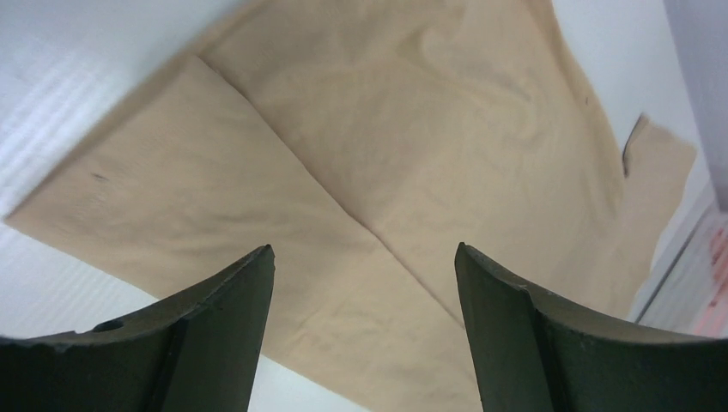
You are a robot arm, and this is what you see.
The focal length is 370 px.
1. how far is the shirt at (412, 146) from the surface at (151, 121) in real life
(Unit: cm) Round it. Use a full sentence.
A straight line from the surface at (151, 121) to the shirt at (412, 146) would be 17 centimeters long.
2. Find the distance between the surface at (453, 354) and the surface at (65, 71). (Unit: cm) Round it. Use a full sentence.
Going straight from the surface at (453, 354) to the surface at (65, 71) covers 38 centimeters.
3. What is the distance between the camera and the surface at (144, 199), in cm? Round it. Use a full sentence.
The distance between the lens and the surface at (144, 199) is 21 centimeters.
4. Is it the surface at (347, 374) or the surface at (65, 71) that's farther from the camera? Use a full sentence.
Between the surface at (347, 374) and the surface at (65, 71), the one lying at greater depth is the surface at (347, 374).
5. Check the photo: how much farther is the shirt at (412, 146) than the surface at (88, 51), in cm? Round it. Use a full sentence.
Compared with the surface at (88, 51), the shirt at (412, 146) is farther from the lens by 11 centimeters.
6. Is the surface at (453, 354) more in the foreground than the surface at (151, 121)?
no
